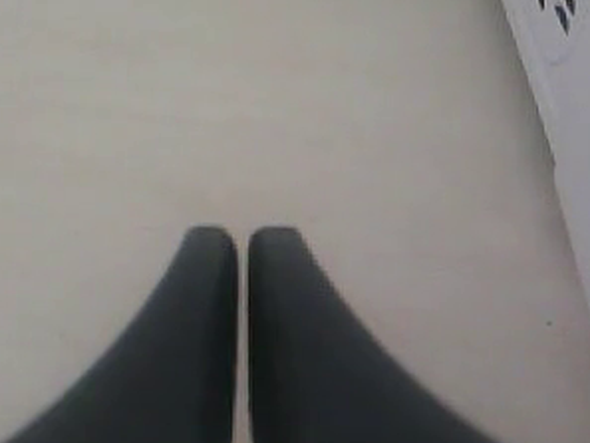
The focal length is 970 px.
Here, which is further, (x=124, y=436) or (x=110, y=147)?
(x=110, y=147)

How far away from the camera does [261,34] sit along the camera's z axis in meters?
0.543

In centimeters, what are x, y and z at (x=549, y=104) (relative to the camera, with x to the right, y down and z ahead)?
(12.2, -5.6, 47.3)

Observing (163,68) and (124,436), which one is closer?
(124,436)

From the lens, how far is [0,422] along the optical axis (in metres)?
0.332

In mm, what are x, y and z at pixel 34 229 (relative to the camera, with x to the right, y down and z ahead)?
(-107, 3, 403)

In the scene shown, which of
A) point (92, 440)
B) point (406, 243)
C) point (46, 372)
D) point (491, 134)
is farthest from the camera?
point (491, 134)

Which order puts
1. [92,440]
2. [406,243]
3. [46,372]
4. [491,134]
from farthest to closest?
1. [491,134]
2. [406,243]
3. [46,372]
4. [92,440]

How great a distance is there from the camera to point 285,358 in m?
0.085

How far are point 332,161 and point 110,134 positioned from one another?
0.106m

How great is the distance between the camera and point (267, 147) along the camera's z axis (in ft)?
1.518

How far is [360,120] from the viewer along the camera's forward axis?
488 mm

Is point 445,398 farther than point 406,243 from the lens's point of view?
No

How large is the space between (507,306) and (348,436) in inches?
13.30

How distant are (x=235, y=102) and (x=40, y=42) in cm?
11.6

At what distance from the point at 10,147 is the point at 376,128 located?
6.93 inches

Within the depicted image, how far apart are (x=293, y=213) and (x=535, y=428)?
13.2 centimetres

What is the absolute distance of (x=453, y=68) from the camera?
53.6 cm

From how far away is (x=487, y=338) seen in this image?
38.5 centimetres

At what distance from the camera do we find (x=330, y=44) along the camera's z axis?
54.3 centimetres

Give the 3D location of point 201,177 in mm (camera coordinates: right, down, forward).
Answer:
(-42, -19, 441)

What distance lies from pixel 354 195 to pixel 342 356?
35.9cm

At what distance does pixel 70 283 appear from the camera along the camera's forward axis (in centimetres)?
38.3
